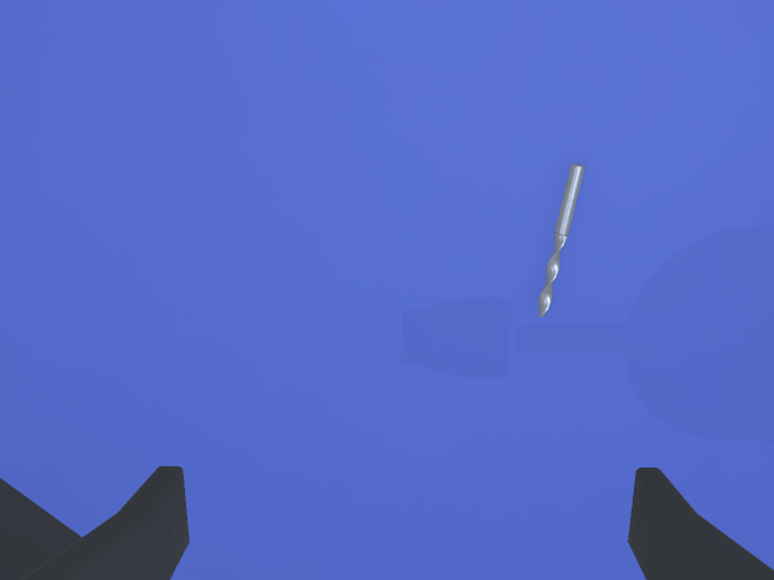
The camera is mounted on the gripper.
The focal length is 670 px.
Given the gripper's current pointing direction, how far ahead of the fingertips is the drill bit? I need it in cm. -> 10.4cm.
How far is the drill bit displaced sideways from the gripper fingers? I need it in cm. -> 5.3cm right.
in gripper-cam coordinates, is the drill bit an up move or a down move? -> Up.
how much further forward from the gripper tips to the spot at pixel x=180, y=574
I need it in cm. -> 10.2cm.
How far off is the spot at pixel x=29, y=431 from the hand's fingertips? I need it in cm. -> 17.9cm.
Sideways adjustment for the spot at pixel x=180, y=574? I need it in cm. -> 9.5cm left.
